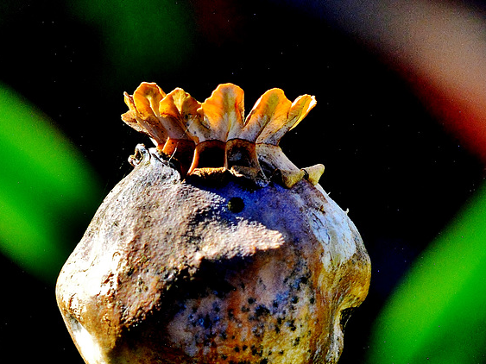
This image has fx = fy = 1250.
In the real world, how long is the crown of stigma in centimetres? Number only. 2.5
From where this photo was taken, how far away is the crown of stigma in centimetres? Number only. 15.1
